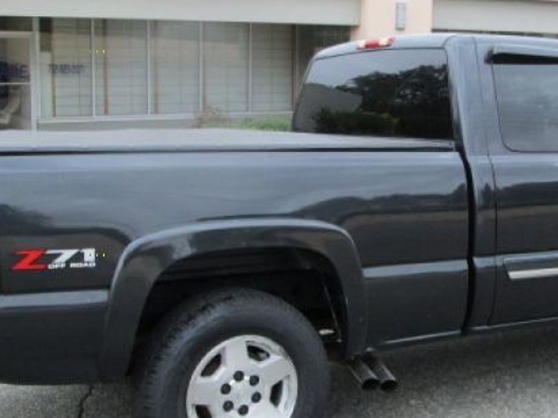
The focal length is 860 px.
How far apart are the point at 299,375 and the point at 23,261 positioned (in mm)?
1219

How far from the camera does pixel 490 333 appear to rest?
4.27 meters

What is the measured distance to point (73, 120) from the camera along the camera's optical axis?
60.3ft

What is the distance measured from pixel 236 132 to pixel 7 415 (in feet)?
6.09

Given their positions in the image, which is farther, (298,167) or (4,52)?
(4,52)

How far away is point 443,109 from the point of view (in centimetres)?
426

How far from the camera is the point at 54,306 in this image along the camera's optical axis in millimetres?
3338

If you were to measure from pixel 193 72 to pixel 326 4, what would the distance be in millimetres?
3738

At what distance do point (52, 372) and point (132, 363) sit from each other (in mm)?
431

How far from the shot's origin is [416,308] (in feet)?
13.1

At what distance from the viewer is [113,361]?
3477mm

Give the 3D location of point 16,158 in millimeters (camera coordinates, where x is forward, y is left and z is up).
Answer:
(3315, 969, 191)

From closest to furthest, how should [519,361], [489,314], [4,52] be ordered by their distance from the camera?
[489,314] < [519,361] < [4,52]

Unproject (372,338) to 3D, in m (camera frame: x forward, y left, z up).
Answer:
(3.94, -0.43, -0.59)

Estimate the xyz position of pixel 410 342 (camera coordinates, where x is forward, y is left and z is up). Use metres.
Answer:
(4.05, -0.62, -0.63)

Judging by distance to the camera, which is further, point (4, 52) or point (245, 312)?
point (4, 52)

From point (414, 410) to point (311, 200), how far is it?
4.83 ft

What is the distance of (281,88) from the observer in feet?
67.4

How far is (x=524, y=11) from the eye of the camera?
63.9ft

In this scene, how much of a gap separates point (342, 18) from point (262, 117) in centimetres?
311

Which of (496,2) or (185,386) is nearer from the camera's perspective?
(185,386)

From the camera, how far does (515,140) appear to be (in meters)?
4.24

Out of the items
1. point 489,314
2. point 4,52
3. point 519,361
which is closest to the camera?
point 489,314
